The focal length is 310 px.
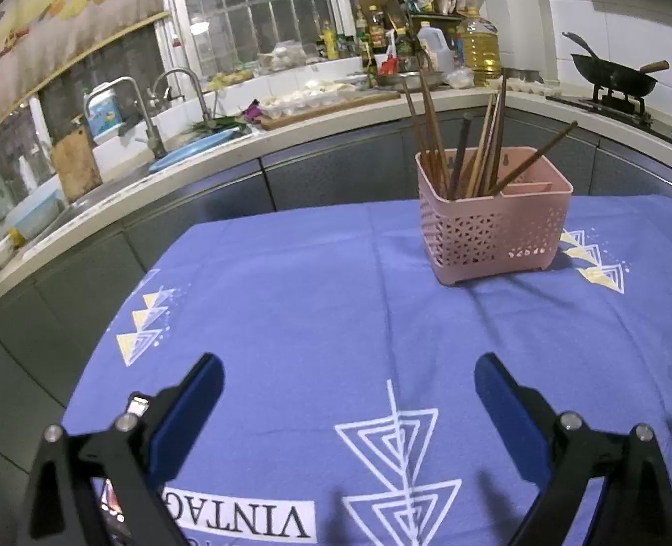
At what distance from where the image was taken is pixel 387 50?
104.8 cm

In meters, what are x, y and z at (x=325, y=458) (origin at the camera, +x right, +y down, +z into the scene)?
(-0.009, 0.143, 0.206)

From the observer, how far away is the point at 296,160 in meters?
0.695

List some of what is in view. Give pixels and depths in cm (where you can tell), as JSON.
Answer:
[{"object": "pink basket", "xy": [493, 220], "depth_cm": 26.6}, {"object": "blue cloth", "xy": [294, 284], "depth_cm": 36.9}, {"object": "chopsticks", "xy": [463, 150]}]

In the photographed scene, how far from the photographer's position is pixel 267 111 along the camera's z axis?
0.732 metres

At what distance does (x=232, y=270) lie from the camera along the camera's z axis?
0.421 m

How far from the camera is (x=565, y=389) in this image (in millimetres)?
195

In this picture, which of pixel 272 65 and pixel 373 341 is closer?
pixel 373 341

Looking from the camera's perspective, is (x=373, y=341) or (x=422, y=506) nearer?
(x=422, y=506)

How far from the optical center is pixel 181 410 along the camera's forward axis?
0.250 ft

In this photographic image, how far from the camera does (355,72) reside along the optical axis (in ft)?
3.538

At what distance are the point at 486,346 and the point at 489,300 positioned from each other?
0.201 ft

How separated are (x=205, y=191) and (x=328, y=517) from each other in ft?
2.226

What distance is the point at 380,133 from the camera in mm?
728

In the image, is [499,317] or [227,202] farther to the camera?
[227,202]

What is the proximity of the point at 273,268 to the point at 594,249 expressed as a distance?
45.0cm

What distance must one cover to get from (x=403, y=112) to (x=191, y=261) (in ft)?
2.061

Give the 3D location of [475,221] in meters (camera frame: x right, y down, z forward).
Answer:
(0.132, -0.050, 0.268)
